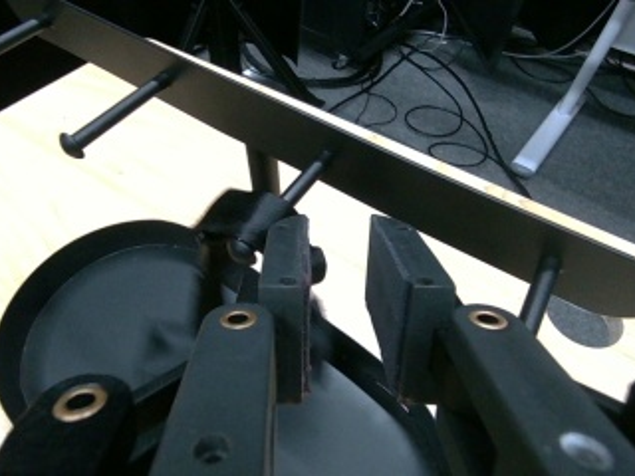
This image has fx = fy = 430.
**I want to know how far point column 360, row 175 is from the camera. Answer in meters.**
Roughly 0.126m.

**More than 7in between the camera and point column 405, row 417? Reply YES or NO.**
YES

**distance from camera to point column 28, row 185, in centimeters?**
The camera is 36.7cm from point column 28, row 185.

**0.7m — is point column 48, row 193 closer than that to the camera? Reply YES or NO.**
YES

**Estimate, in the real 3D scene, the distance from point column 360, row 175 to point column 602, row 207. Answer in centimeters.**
It comes to 138.4cm.

